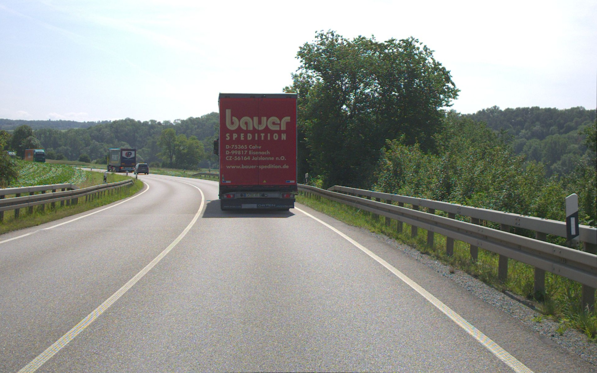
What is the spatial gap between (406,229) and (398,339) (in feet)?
50.7

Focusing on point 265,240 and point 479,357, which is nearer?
point 479,357

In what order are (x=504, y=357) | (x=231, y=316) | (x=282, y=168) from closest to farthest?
(x=504, y=357) < (x=231, y=316) < (x=282, y=168)

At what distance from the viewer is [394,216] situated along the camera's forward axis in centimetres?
2875

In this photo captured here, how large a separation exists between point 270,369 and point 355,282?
19.0 feet

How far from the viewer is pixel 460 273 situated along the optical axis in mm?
15013

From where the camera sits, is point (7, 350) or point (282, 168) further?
point (282, 168)

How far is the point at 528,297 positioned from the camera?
503 inches

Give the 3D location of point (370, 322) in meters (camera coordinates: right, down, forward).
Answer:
(0.70, 1.32, 10.11)

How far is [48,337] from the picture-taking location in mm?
9330

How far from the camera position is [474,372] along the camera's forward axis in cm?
763

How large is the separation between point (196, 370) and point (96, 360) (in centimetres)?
89

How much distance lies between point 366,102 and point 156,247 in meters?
39.0

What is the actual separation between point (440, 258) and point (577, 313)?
6853 mm

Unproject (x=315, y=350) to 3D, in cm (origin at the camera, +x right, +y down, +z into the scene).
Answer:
(15, 136, 871)

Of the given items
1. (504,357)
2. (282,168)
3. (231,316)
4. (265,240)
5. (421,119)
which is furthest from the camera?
(421,119)

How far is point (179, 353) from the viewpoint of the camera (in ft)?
28.0

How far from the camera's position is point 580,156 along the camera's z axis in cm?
4105

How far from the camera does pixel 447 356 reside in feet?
27.4

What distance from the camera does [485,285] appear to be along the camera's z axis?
45.1 ft

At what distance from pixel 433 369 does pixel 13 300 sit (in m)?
5.78

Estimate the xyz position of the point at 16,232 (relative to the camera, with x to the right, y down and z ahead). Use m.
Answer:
(-6.21, 1.09, 23.58)

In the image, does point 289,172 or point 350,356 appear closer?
point 350,356
